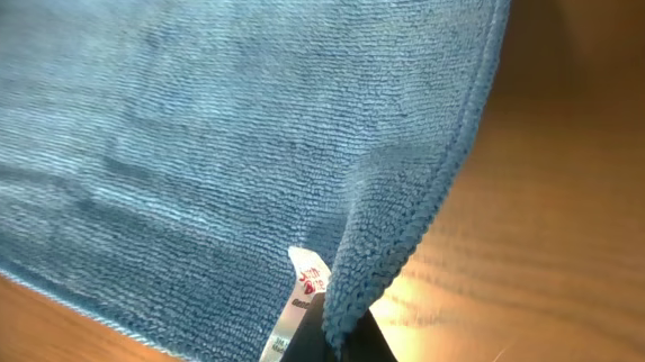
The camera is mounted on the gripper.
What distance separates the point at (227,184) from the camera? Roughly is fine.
0.17 meters.
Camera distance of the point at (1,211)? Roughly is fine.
0.21 meters.
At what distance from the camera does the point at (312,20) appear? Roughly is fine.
0.16 meters.
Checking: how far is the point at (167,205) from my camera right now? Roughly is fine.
0.17 meters.
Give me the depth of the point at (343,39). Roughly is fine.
0.16 meters.
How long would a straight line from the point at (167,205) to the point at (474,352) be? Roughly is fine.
0.16 meters.
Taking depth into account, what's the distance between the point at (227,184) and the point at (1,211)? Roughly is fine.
0.14 meters.
